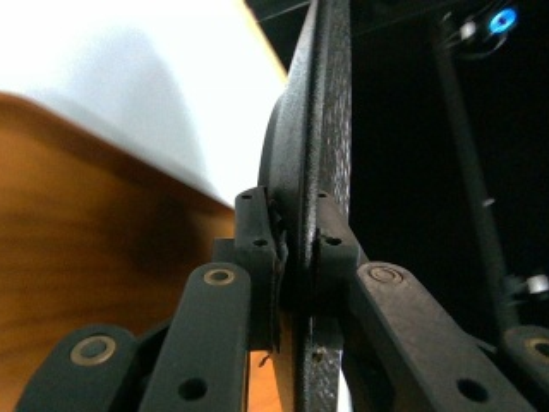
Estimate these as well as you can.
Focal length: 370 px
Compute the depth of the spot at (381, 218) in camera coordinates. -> 142.3 cm
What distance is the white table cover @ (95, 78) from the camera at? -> 17.0 cm
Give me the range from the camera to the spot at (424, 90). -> 143.7 cm
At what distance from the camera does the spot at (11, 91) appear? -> 12.7 cm
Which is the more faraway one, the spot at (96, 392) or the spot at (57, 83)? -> the spot at (57, 83)
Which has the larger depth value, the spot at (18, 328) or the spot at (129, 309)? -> the spot at (129, 309)
